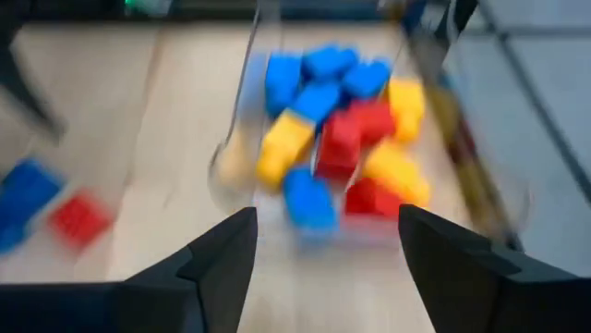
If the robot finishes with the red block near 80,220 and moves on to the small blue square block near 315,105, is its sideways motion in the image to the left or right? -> right
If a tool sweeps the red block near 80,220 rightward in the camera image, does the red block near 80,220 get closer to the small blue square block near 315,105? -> yes
